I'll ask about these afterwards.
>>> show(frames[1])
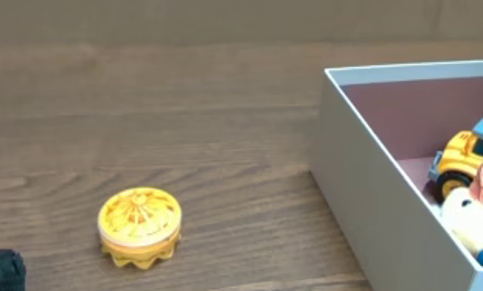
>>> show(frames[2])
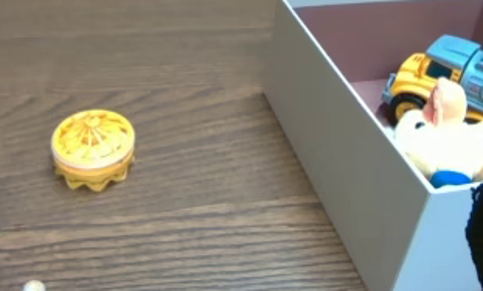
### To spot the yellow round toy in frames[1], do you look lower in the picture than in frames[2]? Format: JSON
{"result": "yes"}

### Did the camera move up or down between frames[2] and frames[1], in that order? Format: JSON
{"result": "up"}

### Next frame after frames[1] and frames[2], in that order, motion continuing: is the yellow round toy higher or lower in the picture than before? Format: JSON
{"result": "higher"}

